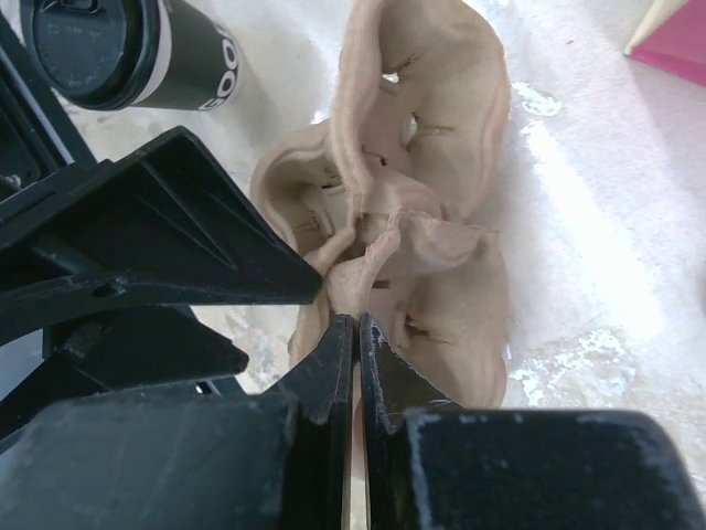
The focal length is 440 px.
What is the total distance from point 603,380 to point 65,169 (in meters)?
0.331

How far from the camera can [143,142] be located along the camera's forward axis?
0.376 meters

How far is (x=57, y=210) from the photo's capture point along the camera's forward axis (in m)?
0.117

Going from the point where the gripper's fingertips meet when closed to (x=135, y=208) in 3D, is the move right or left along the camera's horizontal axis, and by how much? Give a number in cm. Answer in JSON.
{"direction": "left", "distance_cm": 7.5}

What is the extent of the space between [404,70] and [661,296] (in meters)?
0.219

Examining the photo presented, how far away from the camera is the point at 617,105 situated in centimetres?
26.2

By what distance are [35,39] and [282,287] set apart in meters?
0.220

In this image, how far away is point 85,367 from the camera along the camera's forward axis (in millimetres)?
199

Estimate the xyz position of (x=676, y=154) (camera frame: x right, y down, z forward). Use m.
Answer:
(0.189, -0.071, 0.258)

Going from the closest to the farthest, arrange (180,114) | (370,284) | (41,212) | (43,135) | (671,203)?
1. (41,212)
2. (370,284)
3. (671,203)
4. (180,114)
5. (43,135)

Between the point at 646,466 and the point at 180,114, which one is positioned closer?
the point at 646,466

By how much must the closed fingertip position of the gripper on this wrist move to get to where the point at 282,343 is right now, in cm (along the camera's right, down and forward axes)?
(-6.7, 4.4, 22.6)

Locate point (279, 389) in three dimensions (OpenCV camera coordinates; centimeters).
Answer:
(-1.6, 2.3, 8.5)

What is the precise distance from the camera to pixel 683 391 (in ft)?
0.931

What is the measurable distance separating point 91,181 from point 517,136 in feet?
0.814

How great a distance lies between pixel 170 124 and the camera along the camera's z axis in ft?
1.190

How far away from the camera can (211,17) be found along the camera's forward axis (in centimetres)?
33.2

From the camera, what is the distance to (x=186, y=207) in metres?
0.150

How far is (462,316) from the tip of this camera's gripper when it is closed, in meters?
0.080

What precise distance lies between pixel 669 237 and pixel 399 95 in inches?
7.72

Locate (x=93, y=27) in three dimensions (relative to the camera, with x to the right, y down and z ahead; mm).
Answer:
(-143, -130, 229)

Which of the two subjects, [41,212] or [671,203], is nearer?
[41,212]

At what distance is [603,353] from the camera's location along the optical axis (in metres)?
0.295

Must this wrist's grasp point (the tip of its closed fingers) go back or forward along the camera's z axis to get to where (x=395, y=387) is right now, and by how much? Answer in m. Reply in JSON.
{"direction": "back", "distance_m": 0.066}

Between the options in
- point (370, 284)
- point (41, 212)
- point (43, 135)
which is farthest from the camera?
point (43, 135)

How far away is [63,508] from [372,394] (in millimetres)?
57
